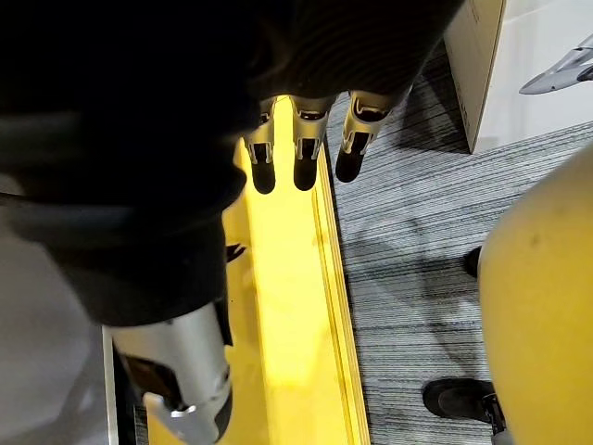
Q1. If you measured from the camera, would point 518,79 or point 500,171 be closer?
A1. Point 518,79.

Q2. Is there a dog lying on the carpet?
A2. No, there's no dog.

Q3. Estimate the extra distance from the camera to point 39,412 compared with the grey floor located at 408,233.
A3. 8.8 centimetres.

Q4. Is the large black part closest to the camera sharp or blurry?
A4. Blurry and out of focus

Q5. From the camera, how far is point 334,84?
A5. 6.7 centimetres.

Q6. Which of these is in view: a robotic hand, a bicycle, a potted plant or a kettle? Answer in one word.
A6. Hand

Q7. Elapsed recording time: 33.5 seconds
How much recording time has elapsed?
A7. The elapsed recording time is 33.5 seconds.

